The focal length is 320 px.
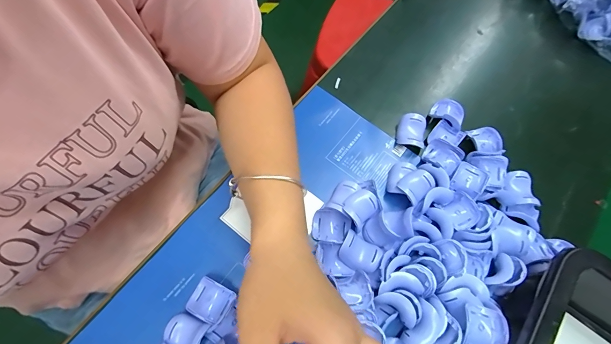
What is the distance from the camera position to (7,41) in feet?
0.508

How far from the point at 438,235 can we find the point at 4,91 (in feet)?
1.045

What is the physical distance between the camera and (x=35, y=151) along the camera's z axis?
0.185 metres

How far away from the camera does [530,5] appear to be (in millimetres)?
464

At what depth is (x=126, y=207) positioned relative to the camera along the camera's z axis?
0.350 metres

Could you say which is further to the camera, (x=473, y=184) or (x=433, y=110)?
(x=433, y=110)

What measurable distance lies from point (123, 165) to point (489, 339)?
308 millimetres

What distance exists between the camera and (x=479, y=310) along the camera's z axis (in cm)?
26.6

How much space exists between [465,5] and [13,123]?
0.525 metres

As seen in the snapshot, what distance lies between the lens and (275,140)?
0.935ft

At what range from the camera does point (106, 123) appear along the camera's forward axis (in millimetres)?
205

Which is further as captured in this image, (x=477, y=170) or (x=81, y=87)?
(x=477, y=170)

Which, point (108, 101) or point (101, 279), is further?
point (101, 279)

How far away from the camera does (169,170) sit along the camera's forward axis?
1.226 ft

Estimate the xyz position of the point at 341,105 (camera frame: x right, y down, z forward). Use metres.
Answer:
(0.042, -0.077, 0.375)

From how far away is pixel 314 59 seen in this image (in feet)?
2.537

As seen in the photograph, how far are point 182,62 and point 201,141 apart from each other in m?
0.177

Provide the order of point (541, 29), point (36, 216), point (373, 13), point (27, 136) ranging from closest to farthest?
point (27, 136), point (36, 216), point (541, 29), point (373, 13)

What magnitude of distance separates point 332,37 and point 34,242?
699mm

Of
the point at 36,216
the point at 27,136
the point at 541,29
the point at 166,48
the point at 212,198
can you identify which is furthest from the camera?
the point at 541,29

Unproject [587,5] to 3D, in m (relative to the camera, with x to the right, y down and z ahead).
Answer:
(0.366, -0.216, 0.419)

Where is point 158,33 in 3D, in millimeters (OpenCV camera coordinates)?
(-103, -97, 226)
